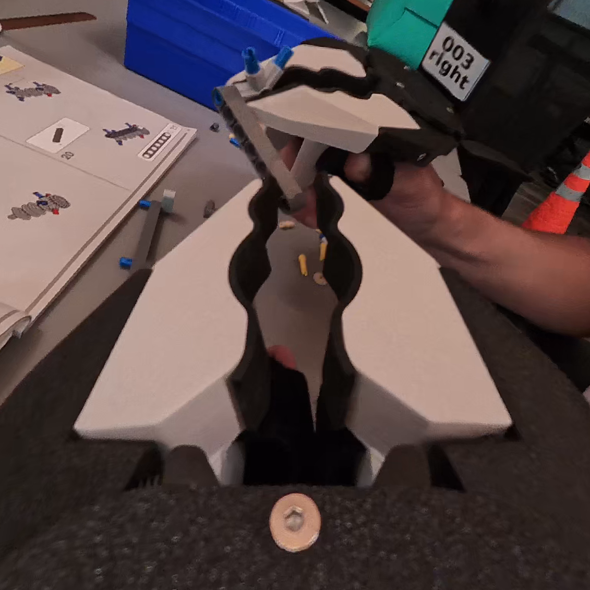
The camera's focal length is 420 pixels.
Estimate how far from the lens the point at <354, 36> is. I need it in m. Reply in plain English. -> 1.243 metres, roughly.
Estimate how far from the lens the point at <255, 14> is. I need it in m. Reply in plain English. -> 0.553 metres, roughly.
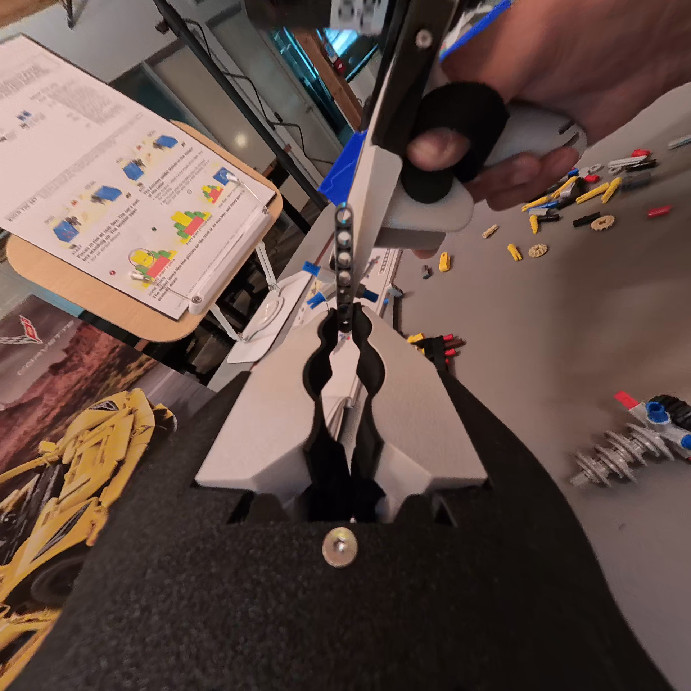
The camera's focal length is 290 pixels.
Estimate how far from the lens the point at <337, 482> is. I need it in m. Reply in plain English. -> 0.227 metres, roughly.
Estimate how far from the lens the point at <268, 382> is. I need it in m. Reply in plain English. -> 0.091 metres, roughly.
